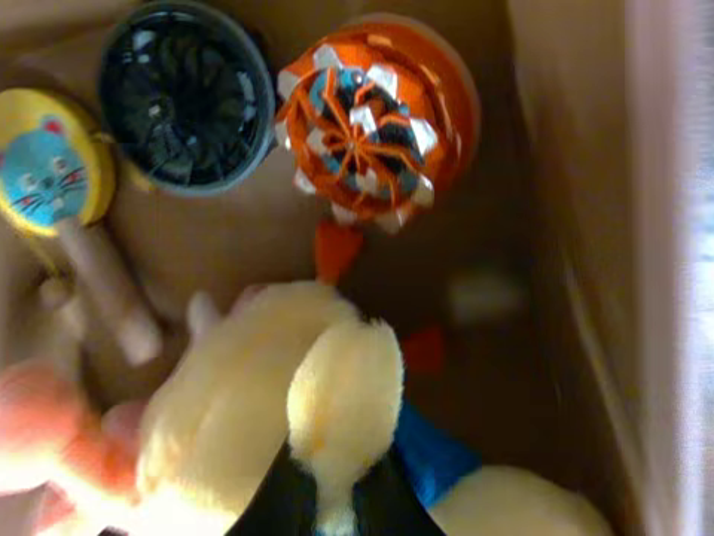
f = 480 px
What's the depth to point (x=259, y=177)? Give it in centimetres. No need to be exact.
16cm or so.
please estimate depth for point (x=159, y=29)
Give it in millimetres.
It's about 131mm away.
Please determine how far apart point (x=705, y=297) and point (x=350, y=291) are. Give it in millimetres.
My estimate is 118mm.
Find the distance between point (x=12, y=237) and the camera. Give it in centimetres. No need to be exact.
That's 18cm.
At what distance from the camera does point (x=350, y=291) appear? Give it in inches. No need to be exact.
Depth: 7in.
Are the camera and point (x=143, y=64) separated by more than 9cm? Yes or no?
Yes.
